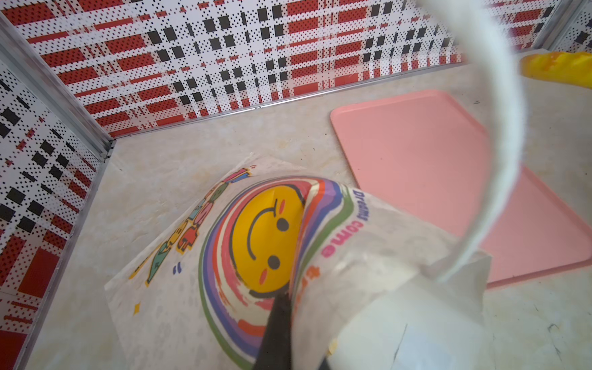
Tell me how far into the scene point <153, 61> sits, measured from the camera. [centimeters] Reply in plain English. The distance between the lens and point <153, 61> is 46.5 cm.
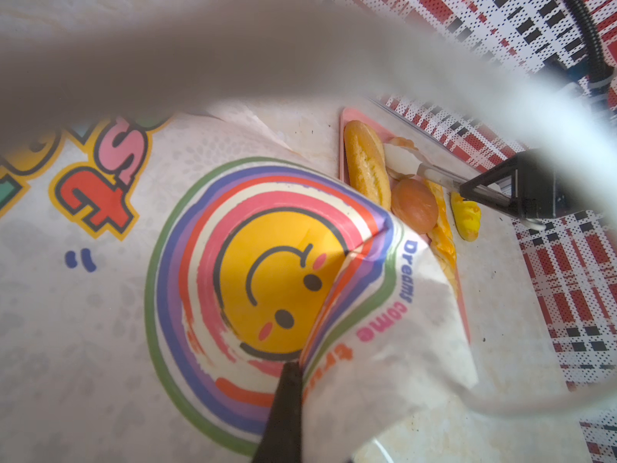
Tell me how far into the scene point <596, 313> sits, measured from the camera. [centimeters] Reply in plain English. The distance between the lens and point <596, 313> is 62.8 cm.
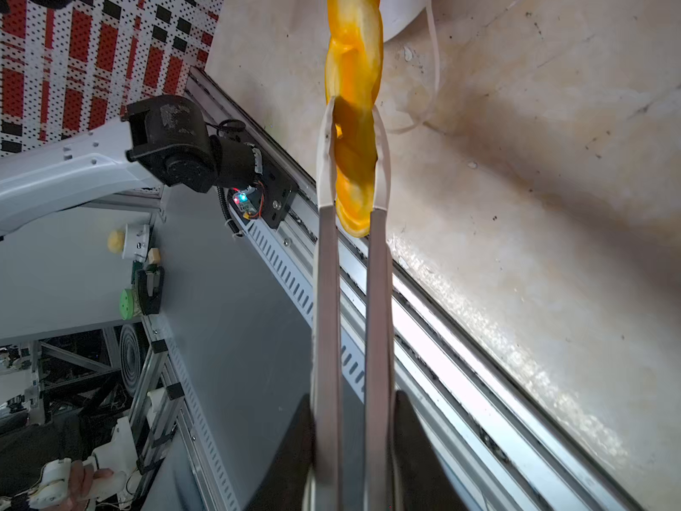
Tell me how far into the scene point <44, 297> sits, measured from the camera. [centimeters] Reply in plain English. The distance between the lens and point <44, 297> is 69.2 cm.
